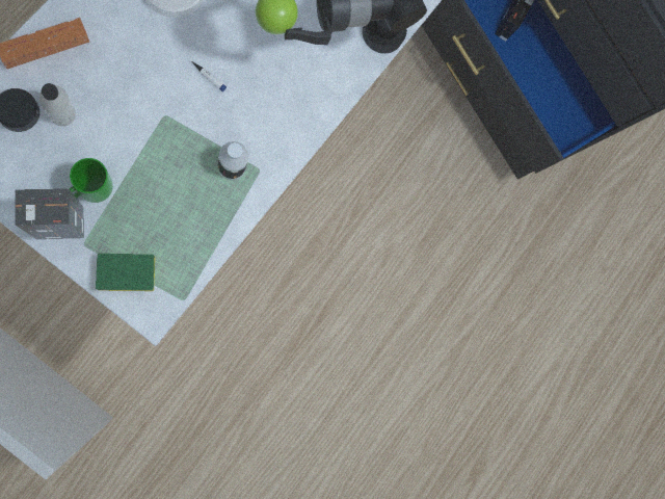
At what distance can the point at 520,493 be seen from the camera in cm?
211.2

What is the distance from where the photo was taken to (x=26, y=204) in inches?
46.51

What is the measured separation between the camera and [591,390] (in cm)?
221.0

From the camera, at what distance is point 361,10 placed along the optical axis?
1192 mm

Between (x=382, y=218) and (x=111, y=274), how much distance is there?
3.388ft

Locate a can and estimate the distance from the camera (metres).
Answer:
(17, 109), 1.331 metres

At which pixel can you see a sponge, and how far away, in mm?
(125, 272), 1334 mm

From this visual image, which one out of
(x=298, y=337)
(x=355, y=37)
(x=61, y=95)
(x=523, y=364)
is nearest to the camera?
(x=61, y=95)

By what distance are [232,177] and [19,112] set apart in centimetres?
45.2

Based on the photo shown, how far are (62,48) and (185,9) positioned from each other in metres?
0.27

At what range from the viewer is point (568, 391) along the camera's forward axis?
219.4 centimetres

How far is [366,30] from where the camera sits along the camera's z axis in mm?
1515

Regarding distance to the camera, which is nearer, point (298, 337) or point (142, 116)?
point (142, 116)

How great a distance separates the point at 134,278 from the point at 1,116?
16.75 inches

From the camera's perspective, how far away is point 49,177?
4.457ft

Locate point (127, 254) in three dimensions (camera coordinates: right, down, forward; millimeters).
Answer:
(-420, 9, 1340)

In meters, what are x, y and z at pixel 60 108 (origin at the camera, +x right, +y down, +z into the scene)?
(-0.538, -0.279, 1.292)

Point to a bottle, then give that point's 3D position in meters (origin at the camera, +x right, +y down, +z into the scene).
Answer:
(233, 160), at (-0.201, -0.179, 1.333)

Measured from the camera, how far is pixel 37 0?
2021 millimetres

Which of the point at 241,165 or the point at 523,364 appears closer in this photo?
the point at 241,165
